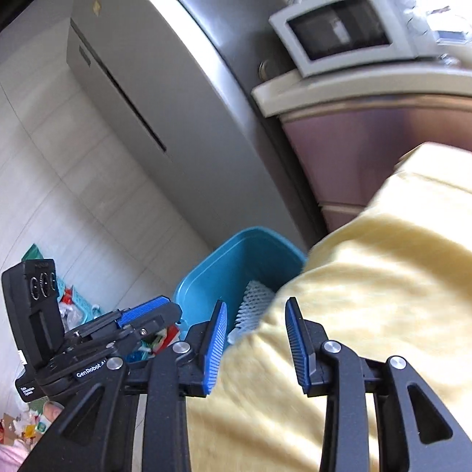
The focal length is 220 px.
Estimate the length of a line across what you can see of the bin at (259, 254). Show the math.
Actual size ≈ 20.2 cm
Edge pixels: (178, 327), (285, 238)
Size in the image = √((285 − 178)² + (327 − 238)²) = 139 px
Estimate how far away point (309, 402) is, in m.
0.119
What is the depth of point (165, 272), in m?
1.392
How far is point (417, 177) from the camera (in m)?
0.191
